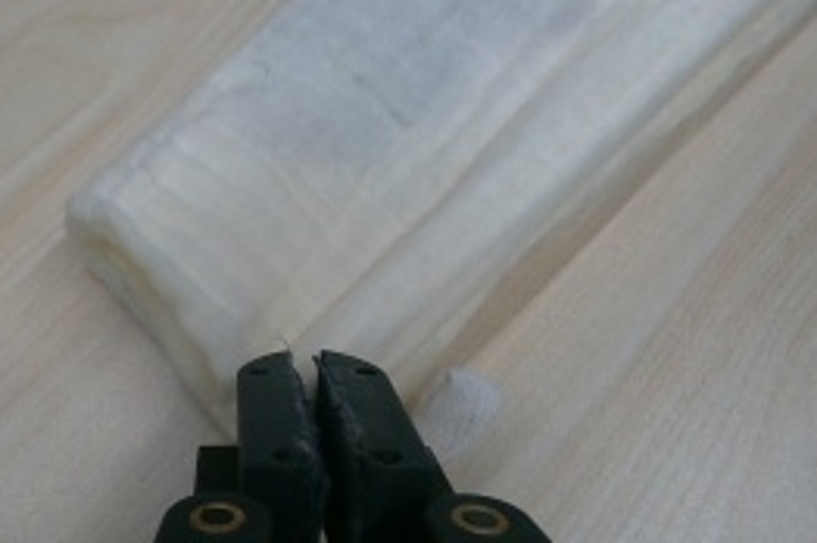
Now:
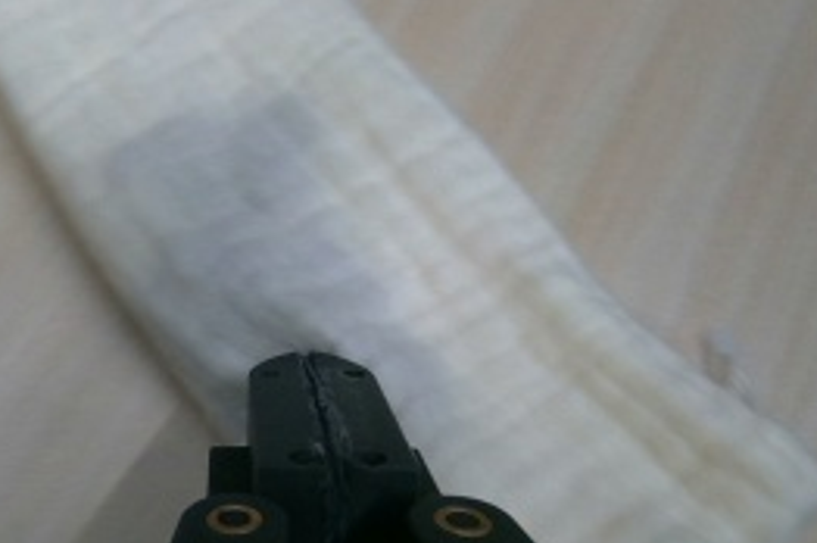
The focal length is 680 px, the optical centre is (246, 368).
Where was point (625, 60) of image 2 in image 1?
out of view
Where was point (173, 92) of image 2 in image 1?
out of view
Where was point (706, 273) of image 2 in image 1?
out of view
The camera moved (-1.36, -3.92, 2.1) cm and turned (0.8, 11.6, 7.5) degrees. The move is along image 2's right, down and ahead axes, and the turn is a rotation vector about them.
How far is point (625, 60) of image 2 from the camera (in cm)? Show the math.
Match in image 1: out of view, so can't triangulate
Estimated depth ≈ 15.6 cm
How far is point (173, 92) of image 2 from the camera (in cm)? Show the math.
Match in image 1: out of view, so can't triangulate
Estimated depth ≈ 12.9 cm
